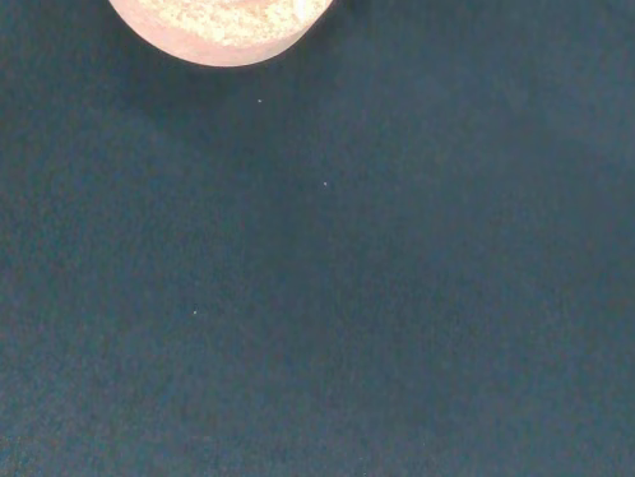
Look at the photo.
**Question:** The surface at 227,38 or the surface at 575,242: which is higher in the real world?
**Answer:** It's the surface at 227,38.

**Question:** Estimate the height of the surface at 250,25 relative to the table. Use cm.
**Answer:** It's 2.8 cm up.

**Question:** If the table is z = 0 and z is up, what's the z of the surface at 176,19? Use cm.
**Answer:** It's 2.8 cm up.

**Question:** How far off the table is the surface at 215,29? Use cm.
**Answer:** It's 2.8 cm up.

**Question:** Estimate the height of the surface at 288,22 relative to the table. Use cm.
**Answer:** Its height is 2.9 cm.

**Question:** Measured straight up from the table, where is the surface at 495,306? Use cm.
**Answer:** Its height is 0.0 cm.

